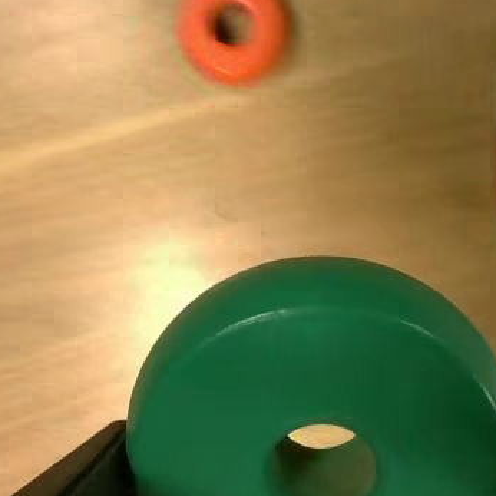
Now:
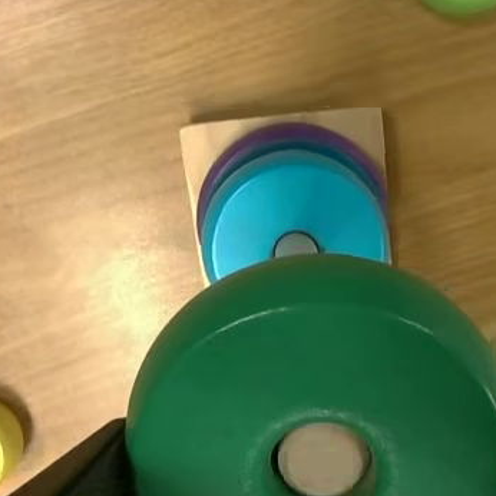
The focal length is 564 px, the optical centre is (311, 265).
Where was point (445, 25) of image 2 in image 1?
out of view
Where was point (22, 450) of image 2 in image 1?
hidden
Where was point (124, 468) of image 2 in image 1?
on the gripper
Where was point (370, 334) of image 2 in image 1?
moved
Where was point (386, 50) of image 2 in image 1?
out of view
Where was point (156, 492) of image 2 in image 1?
on the gripper
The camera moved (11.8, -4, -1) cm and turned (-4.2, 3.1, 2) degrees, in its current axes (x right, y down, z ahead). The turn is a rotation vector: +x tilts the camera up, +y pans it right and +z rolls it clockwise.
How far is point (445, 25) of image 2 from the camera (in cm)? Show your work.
Match in image 1: out of view, so can't triangulate
Depth: about 24.5 cm
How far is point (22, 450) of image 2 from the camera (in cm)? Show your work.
Match in image 1: hidden, so can't triangulate
Depth: about 27.5 cm
